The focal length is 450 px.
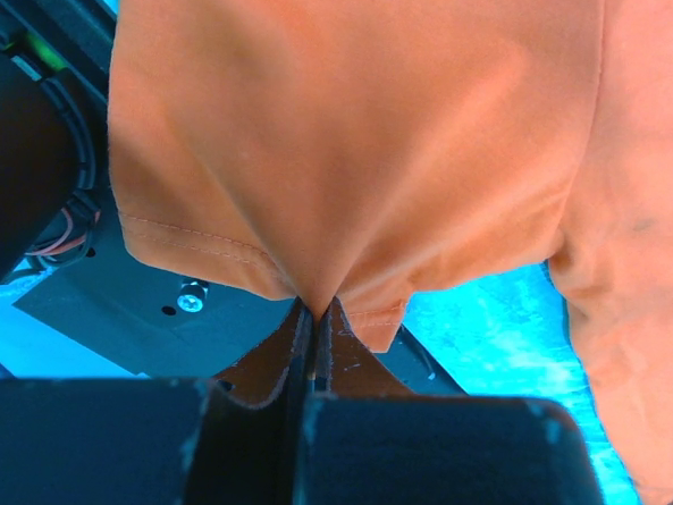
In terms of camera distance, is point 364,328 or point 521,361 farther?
point 521,361

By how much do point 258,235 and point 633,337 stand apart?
7.07 inches

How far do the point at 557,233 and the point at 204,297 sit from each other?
144mm

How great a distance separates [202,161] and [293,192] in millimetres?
31

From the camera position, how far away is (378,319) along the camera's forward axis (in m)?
0.19

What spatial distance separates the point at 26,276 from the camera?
0.18 metres

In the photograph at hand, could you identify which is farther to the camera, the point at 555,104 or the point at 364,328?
the point at 364,328

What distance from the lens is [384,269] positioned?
158 mm

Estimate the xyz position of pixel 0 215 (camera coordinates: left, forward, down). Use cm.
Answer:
(7.6, 10.0, -0.8)

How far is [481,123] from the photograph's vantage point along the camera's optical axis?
13.5 cm

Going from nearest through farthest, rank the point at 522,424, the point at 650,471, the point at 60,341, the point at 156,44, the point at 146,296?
1. the point at 522,424
2. the point at 156,44
3. the point at 146,296
4. the point at 60,341
5. the point at 650,471

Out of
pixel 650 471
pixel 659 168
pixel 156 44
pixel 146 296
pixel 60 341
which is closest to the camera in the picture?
pixel 156 44

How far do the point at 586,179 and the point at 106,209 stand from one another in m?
0.17

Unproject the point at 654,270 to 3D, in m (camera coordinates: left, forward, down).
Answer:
(-0.129, 0.178, 0.007)

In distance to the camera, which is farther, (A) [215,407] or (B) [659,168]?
(B) [659,168]

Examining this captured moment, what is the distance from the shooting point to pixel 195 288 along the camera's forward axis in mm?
184

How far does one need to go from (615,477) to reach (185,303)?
1.068ft

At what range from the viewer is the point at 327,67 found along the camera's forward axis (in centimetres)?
12.5

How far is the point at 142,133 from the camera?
0.453 feet

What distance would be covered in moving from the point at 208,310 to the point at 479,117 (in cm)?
13.4

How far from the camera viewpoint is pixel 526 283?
189mm

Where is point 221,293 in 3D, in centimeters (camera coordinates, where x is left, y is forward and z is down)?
(4.8, 18.7, 1.7)

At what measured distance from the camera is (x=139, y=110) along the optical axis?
0.13m
